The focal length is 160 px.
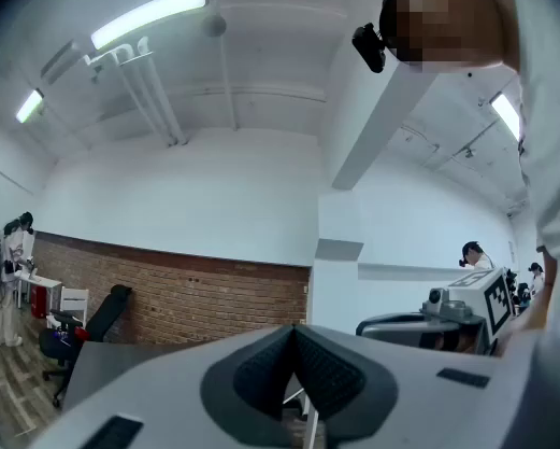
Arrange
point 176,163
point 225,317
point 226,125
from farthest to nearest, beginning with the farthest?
point 226,125, point 176,163, point 225,317

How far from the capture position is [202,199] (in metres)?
1.572

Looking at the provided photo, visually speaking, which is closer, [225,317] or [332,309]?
[332,309]

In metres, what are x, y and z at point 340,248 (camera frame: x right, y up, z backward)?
(0.498, -0.191, -1.278)

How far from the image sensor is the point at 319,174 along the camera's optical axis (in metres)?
1.743

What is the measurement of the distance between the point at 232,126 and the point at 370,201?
187.6cm

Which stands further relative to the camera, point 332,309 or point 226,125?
point 226,125

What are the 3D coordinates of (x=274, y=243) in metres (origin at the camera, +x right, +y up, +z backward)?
(-0.049, -0.172, -1.433)

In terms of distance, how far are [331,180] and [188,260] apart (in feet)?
5.117

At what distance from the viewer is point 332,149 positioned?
1438 millimetres

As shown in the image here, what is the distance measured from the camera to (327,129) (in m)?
1.602

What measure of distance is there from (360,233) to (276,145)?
1378mm

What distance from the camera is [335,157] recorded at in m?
1.340

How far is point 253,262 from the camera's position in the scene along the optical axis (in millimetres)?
1389

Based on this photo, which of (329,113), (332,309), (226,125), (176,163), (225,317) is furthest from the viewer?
(226,125)

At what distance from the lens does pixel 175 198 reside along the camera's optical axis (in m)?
1.571

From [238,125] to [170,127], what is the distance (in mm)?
828

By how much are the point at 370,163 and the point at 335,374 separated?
1376mm

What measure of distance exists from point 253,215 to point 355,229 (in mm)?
923

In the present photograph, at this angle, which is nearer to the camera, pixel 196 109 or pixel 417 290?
pixel 417 290

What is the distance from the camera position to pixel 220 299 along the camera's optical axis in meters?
1.358

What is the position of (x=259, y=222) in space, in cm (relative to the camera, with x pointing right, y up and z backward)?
(-18.9, 2.1, -150.4)

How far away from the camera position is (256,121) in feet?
6.204
